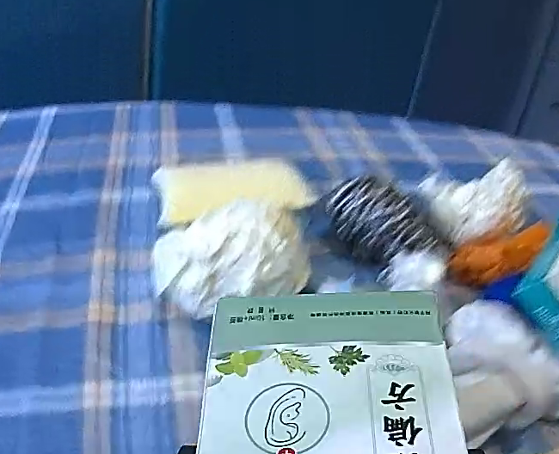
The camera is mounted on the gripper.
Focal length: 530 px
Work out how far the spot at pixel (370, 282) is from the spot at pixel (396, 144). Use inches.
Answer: approx 7.4 in
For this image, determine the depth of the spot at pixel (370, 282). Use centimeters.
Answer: It's 27.3 cm away.
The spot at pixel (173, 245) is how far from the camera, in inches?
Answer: About 8.9 in from the camera.
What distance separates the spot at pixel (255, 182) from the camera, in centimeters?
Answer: 30.8 cm from the camera.
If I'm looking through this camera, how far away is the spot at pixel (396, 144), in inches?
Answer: That's 16.8 in.
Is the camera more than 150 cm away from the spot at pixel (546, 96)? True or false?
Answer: false
